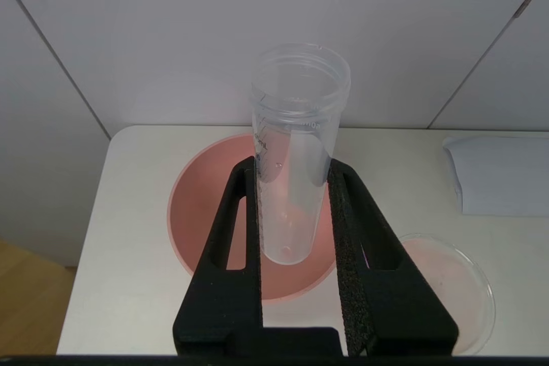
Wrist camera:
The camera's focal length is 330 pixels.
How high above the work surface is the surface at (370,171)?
Approx. 0.0 cm

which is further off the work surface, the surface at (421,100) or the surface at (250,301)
The surface at (250,301)

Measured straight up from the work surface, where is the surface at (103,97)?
Approx. 5.4 cm

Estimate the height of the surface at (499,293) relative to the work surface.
Approx. 0.0 cm

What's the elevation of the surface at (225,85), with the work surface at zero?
Approx. 7.0 cm

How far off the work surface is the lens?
Approx. 32.7 cm

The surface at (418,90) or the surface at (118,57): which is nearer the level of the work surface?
The surface at (418,90)

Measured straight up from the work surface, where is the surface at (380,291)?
Approx. 25.2 cm

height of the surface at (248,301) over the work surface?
Approx. 25.1 cm

